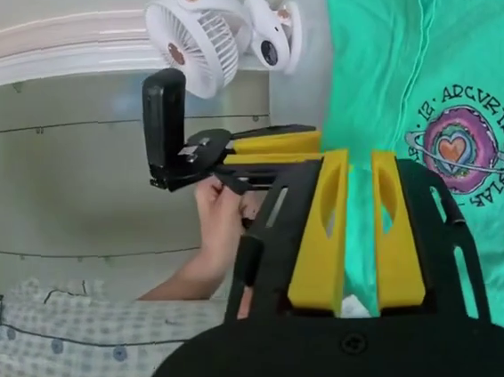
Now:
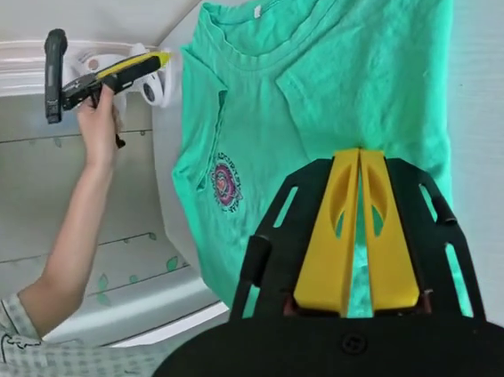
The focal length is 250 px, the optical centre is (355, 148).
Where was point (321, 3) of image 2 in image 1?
moved
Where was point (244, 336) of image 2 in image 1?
on the gripper
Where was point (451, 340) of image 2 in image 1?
on the gripper
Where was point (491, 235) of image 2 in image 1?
out of view
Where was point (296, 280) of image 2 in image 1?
on the gripper
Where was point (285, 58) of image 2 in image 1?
out of view
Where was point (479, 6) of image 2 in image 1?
out of view
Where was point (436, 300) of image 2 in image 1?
on the gripper
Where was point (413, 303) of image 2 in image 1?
on the gripper
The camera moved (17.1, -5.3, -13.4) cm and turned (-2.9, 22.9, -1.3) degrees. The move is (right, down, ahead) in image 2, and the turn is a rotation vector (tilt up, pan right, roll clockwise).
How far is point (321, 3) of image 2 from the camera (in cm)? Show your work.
In image 1: it moved, so can't triangulate
Depth ≈ 18.0 cm
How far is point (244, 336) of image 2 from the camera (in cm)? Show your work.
In image 1: it moves with the camera, so can't triangulate
Depth ≈ 4.4 cm
